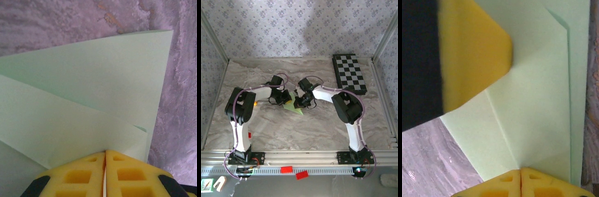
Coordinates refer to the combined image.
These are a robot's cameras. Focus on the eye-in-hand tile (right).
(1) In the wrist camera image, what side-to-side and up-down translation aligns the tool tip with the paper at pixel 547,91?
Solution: right: 1.0 cm / up: 4.8 cm
